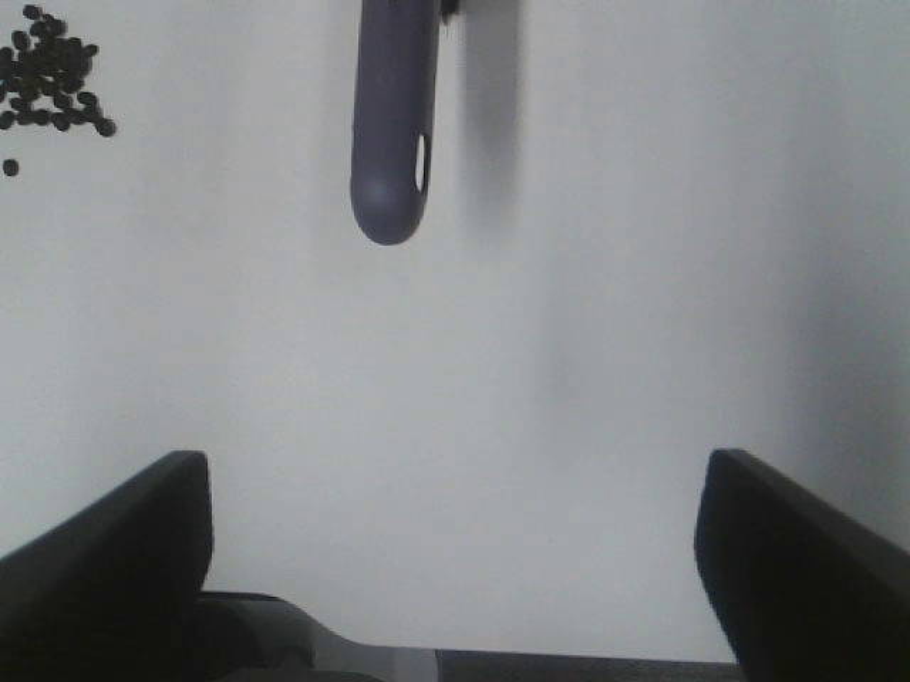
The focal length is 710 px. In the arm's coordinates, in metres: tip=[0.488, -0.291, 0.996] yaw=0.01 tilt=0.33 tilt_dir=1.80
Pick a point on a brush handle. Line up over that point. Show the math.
Brush handle: at (400, 29)
Spot straight below the gripper: (480, 352)
Offset right in the image ≈ -0.028 m
Offset up in the image ≈ 0.128 m
Image right, in the arm's axes = (cos(yaw), sin(yaw)) = (cos(0.01), sin(0.01)) = (1.000, 0.010)
Image up, in the arm's axes = (-sin(yaw), cos(yaw)) = (-0.010, 1.000)
Move = offset right × image right + offset up × image up = -0.028 × (1.000, 0.010) + 0.128 × (-0.010, 1.000) = (-0.029, 0.128) m
New position = tip + move = (0.488, -0.291) + (-0.029, 0.128) = (0.459, -0.163) m
Length of the move = √((-0.029)² + 0.128²) = 0.131 m
Lined up before moving (within 0.02 m)? 0.131 ≥ 0.02, so no
